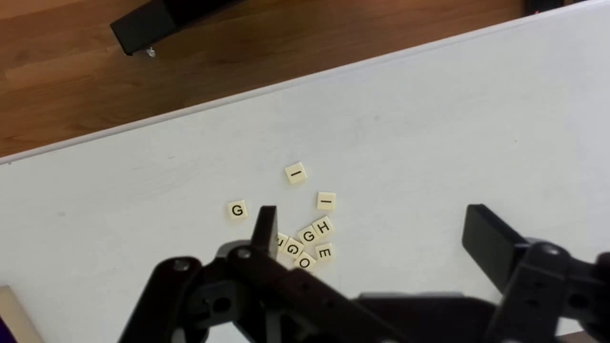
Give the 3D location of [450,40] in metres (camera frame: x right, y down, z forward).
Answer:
(0.133, -0.125, 0.327)

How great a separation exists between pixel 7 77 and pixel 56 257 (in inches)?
35.27

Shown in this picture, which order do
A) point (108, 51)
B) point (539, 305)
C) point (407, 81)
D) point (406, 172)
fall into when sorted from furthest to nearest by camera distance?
1. point (108, 51)
2. point (406, 172)
3. point (407, 81)
4. point (539, 305)

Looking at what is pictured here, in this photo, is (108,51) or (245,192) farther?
(108,51)

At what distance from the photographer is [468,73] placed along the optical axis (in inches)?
13.14

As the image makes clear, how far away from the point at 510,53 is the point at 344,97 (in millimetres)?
160

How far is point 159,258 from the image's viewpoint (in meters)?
0.38

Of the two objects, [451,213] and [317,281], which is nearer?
[317,281]

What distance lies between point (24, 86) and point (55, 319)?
88.0 cm

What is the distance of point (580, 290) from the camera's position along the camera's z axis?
4.39 inches

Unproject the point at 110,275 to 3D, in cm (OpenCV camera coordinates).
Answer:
(-21.8, 11.2, 38.7)

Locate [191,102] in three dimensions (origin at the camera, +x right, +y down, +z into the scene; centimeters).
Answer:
(-33.3, -20.8, 101.0)

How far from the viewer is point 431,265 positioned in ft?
1.27

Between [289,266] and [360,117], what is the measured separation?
0.18m

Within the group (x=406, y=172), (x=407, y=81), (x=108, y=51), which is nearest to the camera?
(x=407, y=81)

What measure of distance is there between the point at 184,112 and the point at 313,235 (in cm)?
18.3

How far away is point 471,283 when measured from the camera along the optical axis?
0.39 meters

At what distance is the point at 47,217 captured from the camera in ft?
1.21

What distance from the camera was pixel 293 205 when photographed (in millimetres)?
369

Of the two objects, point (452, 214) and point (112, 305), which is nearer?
point (452, 214)

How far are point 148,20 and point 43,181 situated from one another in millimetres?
601

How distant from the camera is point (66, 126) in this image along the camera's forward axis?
102.8cm

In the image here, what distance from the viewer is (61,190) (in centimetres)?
36.2
